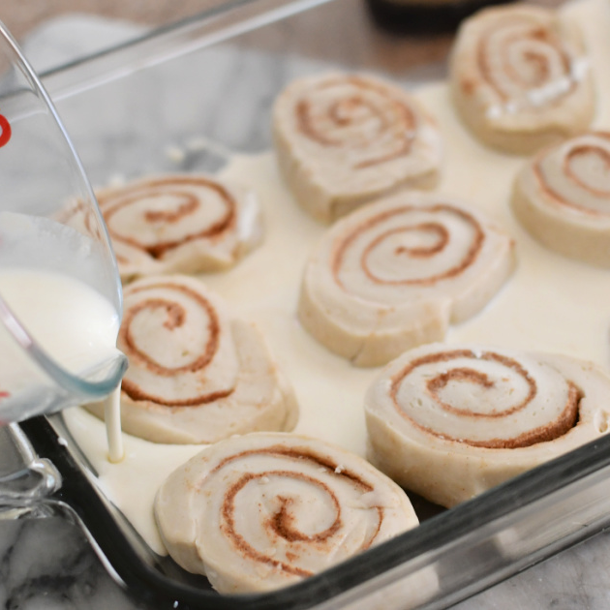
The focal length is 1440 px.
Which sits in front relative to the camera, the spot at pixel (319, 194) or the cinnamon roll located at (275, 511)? The cinnamon roll located at (275, 511) is closer.
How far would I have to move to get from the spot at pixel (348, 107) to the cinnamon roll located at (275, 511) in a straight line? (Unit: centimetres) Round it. Close to 21 centimeters.
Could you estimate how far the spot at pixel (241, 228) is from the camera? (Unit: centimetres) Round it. Roughly 52 centimeters.
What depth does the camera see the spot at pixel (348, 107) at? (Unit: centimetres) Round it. It's roughly 57 centimeters from the lens.
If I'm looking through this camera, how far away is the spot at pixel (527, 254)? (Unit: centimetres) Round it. I'd say 52 centimeters.
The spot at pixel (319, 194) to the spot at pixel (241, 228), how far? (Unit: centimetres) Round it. The distance is about 3 centimeters.
